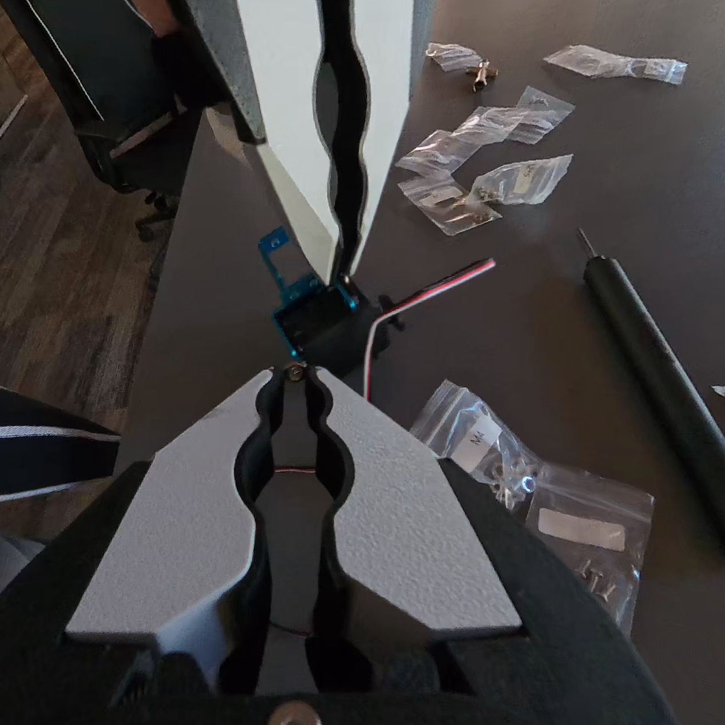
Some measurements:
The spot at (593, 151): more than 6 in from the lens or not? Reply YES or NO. YES.
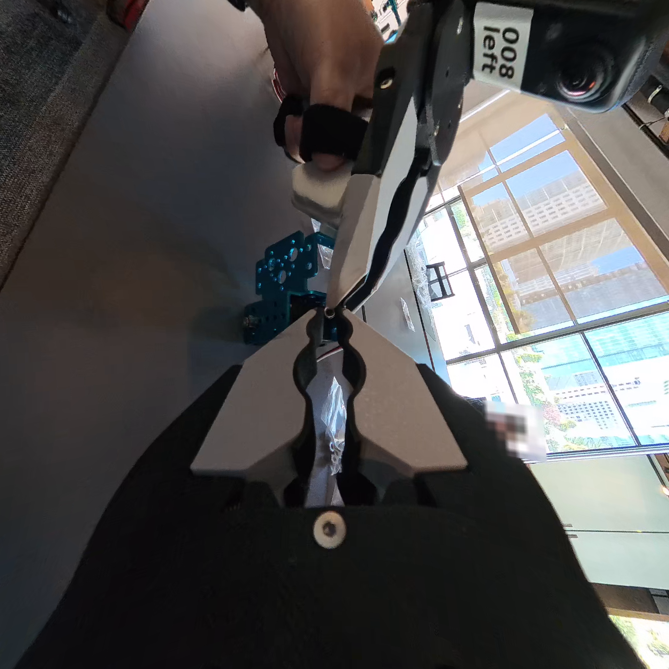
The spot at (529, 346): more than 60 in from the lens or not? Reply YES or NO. YES.
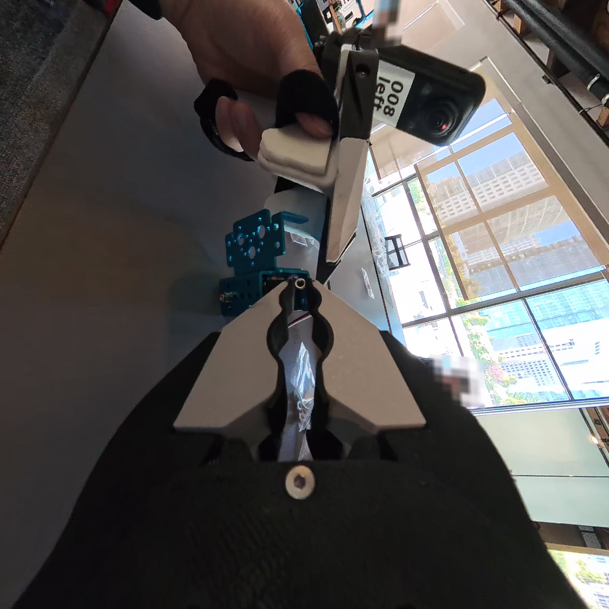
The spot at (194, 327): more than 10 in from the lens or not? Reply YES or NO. NO.
